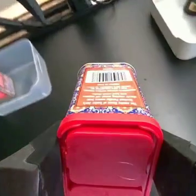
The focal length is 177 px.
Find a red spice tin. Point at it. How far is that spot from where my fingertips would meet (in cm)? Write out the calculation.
Where the fingertips would meet: pixel (105, 129), depth ≈ 10.9 cm
Red spice tin: pixel (108, 125), depth ≈ 7.5 cm
Forward = object depth - fingertip depth = 7.5 - 10.9 = -3.4 cm
Right of the fingertips ≈ -0.2 cm
Down from the fingertips ≈ -0.7 cm
Straight-line distance = √(forward² + right² + down²) = √((-3.4)² + (-0.2)² + (-0.7)²) = 3.5 cm
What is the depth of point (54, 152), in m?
0.077
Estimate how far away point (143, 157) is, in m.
0.078
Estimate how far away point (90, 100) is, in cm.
9.1
